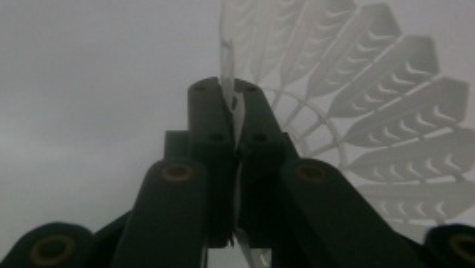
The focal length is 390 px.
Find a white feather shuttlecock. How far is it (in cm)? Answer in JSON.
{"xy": [368, 109], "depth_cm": 15.4}
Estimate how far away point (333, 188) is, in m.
0.067
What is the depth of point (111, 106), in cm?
19.8
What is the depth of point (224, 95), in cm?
10.8
